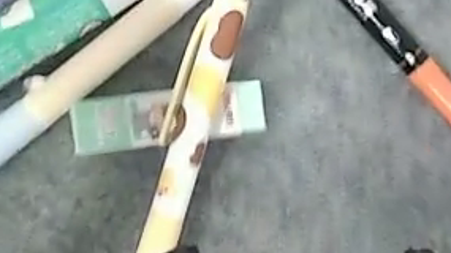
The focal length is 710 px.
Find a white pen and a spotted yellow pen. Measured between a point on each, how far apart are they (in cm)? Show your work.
White pen: at (160, 10), depth ≈ 22.8 cm
Spotted yellow pen: at (203, 76), depth ≈ 20.9 cm
Difference in the image plane ≈ 2.8 cm
Depth difference = 22.8 - 20.9 = 1.9 cm
Total distance = sqrt(difference in the image plane^2 + depth difference^2) = sqrt(2.8^2 + 1.9^2) = 3.4 cm
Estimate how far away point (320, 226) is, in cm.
23.5
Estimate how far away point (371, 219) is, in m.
0.236
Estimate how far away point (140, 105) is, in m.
0.218
